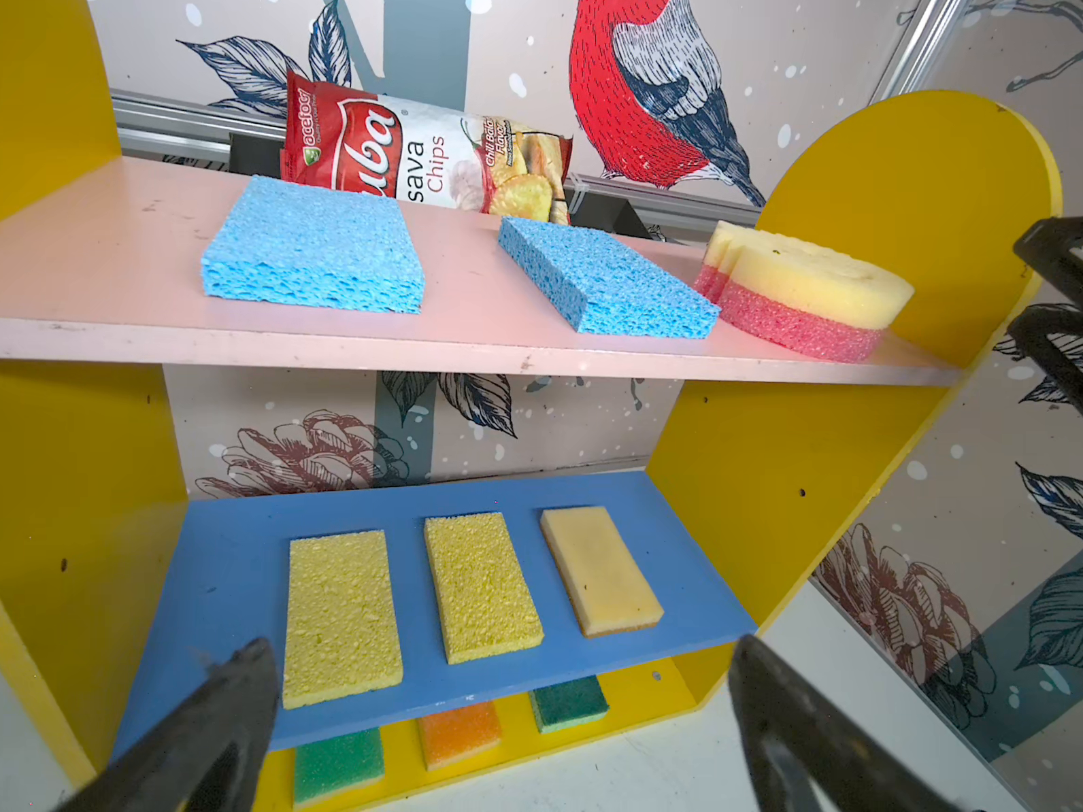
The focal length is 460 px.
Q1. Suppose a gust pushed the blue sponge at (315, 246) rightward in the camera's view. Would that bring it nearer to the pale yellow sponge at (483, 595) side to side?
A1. Yes

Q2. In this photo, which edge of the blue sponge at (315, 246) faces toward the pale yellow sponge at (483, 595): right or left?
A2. Right

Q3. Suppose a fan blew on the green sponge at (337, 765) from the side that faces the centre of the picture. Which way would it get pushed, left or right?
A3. Left

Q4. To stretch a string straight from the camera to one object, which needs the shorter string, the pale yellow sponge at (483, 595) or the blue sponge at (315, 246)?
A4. The blue sponge

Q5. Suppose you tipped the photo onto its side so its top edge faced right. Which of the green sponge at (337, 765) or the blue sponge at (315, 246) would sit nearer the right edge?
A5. The blue sponge

